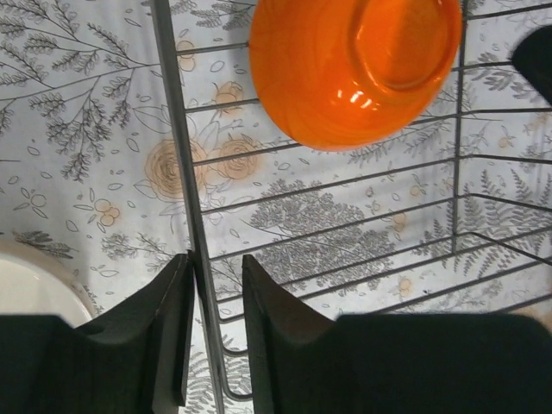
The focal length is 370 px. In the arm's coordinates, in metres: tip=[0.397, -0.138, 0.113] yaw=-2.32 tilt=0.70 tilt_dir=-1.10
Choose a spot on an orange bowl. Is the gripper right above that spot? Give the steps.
Orange bowl: pixel (353, 56)
Going straight down, the gripper lands at: (176, 207)
Error right in the image ≈ 0.072 m
Error up in the image ≈ 0.084 m
Image right, in the arm's axes = (cos(yaw), sin(yaw)) = (cos(-2.32), sin(-2.32)) = (-0.681, -0.732)
Image up, in the arm's axes = (-sin(yaw), cos(yaw)) = (0.732, -0.681)
Move = error right × image right + error up × image up = 0.072 × (-0.681, -0.732) + 0.084 × (0.732, -0.681) = (0.012, -0.110) m
Target = tip + move = (0.397, -0.138) + (0.012, -0.110) = (0.409, -0.248) m
Distance to move = √(0.012² + (-0.110)²) = 0.111 m
Lined up (within 0.02 m)? 0.111 ≥ 0.02, so no
